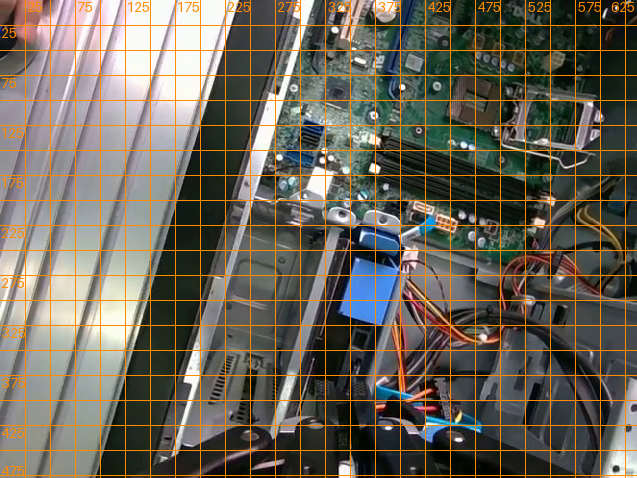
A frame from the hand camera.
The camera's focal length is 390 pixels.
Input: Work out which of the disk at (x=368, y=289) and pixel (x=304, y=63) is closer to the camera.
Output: the disk at (x=368, y=289)
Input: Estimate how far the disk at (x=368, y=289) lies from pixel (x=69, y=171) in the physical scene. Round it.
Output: 27 centimetres
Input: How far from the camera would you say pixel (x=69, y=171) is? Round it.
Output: 31 centimetres
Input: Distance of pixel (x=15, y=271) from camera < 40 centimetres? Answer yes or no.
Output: yes
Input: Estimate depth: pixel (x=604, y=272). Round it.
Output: 35 centimetres
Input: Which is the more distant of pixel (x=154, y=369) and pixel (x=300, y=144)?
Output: pixel (x=300, y=144)
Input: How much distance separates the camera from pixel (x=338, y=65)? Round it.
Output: 31 centimetres
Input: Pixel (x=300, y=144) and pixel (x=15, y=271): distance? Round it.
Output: 24 centimetres
